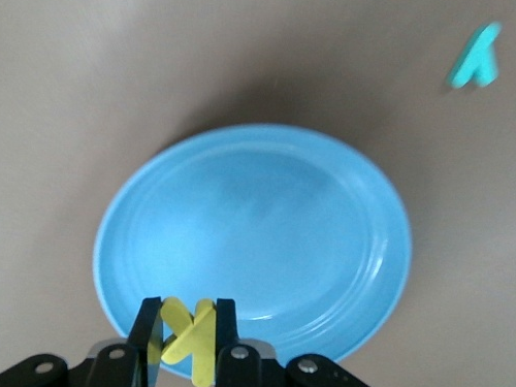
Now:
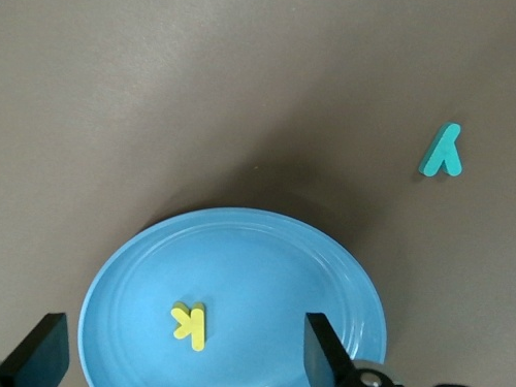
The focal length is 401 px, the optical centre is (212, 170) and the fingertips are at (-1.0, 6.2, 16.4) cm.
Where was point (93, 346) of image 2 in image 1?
[110, 280]
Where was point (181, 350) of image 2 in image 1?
[196, 276]
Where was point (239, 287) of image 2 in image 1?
[257, 213]
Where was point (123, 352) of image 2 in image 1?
[138, 284]
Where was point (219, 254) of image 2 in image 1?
[233, 179]
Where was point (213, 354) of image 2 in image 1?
[230, 280]
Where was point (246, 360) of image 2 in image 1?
[264, 285]
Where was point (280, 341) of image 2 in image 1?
[299, 263]
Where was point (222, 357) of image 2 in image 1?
[240, 284]
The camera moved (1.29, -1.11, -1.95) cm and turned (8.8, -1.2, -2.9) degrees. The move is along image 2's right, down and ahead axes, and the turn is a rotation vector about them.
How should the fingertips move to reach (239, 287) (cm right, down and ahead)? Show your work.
Match in image 1: (257, 213)
Lens distortion: small
Corrected for the turn = (257, 213) rotated by (-8.8, 1.2, 2.9) degrees = (263, 280)
Disparity in x = 263 − 239 = 24 px
Pixels from centre = 263 − 212 = 51 px
Depth = (focal length × move right − pixels from centre × move ahead) / disparity = (401 × 1.29 − 51 × (-1.95)) / 24 = (517.29 − (-99.45)) / 24 = 616.74 / 24 = 25.7 cm
Right of the camera = (x − centre x) × depth / focal length = (239 − 212) × 25.7 / 401 = 1.7 cm
Down from the camera = (y − centre y) × depth / focal length = (287 − 170) × 25.7 / 401 = 7.5 cm
From the fingertips = (right, down, depth) − fingertips = (1.7, 7.5, 25.7) − (-1.0, 6.2, 16.4) = (2.7, 1.3, 9.3) cm
If I closed now, would that point be between the fingertips? no
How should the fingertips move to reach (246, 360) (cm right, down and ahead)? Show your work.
Match in image 1: (264, 285)
Lens distortion: small
Corrected for the turn = (264, 285) rotated by (-8.8, 1.2, 2.9) degrees = (268, 359)
Disparity in x = 268 − 246 = 22 px
Pixels from centre = 268 − 212 = 56 px
Depth = (focal length × move right − pixels from centre × move ahead) / disparity = (401 × 1.29 − 56 × (-1.95)) / 22 = (517.29 − (-109.2)) / 22 = 626.49 / 22 = 28.5 cm
Right of the camera = (x − centre x) × depth / focal length = (246 − 212) × 28.5 / 401 = 2.4 cm
Down from the camera = (y − centre y) × depth / focal length = (360 − 170) × 28.5 / 401 = 13.5 cm
From the fingertips = (right, down, depth) − fingertips = (2.4, 13.5, 28.5) − (-1.0, 6.2, 16.4) = (3.4, 7.3, 12.1) cm
If I closed now, would that point be between the fingertips? no
